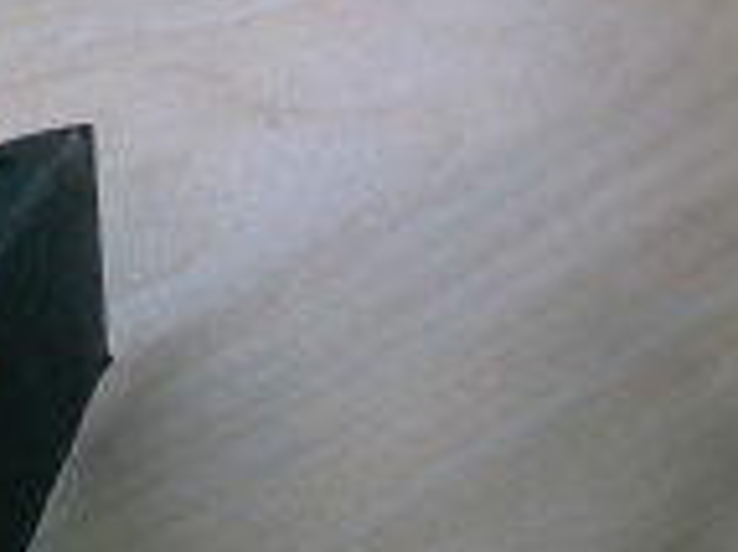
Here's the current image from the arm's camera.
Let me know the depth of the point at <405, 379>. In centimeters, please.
11 centimeters
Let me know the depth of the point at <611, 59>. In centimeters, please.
13 centimeters
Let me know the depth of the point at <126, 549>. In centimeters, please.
11 centimeters
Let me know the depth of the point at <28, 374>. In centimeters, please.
8 centimeters
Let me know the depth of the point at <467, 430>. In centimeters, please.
11 centimeters
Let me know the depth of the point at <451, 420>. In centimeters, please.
11 centimeters
